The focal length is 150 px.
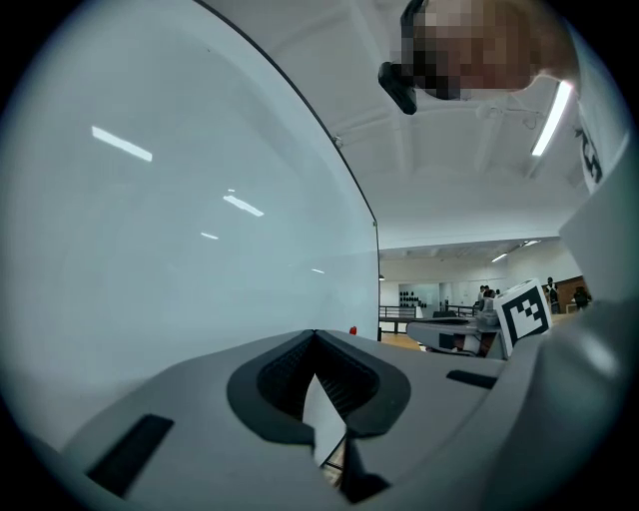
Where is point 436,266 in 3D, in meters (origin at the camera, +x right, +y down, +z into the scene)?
(4.431, 0.430, 4.830)

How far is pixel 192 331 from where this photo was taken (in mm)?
86

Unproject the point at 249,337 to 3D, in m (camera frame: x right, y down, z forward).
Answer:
(-0.068, 0.080, 0.128)

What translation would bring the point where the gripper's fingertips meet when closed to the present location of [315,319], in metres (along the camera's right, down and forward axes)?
(-0.014, 0.048, 0.116)

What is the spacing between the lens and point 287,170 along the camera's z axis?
19.6 centimetres

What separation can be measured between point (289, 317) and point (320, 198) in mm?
215

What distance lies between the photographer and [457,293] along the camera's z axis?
469.5 cm

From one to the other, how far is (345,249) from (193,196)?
0.316 meters

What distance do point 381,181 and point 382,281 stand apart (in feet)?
15.486

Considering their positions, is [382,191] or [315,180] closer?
[315,180]

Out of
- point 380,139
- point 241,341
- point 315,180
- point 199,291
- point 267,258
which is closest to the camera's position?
point 199,291

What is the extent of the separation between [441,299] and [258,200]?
24.817 feet

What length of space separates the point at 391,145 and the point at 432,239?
1493 millimetres

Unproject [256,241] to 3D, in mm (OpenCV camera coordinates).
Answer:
(-65, -15, 148)

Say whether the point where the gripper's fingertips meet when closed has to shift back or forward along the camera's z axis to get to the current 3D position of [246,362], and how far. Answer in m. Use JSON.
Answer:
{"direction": "back", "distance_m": 0.050}

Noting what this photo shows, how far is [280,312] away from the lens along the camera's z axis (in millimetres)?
166

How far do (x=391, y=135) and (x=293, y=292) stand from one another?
218.9 cm

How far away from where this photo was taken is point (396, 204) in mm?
2275

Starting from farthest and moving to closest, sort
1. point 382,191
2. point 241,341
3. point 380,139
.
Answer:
point 382,191, point 380,139, point 241,341

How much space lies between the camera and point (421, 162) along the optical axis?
180.5 cm

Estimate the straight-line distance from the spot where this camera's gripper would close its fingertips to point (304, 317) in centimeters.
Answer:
10.4

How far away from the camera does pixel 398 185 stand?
216.9 cm

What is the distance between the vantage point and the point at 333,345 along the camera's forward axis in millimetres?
83

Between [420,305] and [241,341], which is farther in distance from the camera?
[420,305]

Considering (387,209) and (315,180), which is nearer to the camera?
(315,180)

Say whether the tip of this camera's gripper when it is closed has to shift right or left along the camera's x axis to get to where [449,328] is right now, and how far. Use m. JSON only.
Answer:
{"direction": "right", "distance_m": 0.153}

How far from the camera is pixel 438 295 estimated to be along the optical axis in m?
5.303
